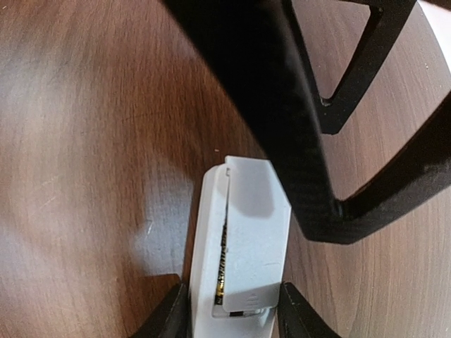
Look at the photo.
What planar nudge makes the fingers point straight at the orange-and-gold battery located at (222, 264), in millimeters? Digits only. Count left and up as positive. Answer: (4, 21)
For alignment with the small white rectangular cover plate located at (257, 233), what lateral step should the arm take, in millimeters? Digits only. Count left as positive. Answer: -9
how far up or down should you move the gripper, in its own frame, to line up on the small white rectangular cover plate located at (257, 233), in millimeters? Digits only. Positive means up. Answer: 29
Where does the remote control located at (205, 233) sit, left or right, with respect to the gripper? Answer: left
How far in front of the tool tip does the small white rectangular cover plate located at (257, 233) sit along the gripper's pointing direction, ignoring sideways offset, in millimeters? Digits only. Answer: 8
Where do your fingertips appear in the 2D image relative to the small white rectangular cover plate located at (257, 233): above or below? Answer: below
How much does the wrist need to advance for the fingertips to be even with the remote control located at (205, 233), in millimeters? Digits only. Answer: 6
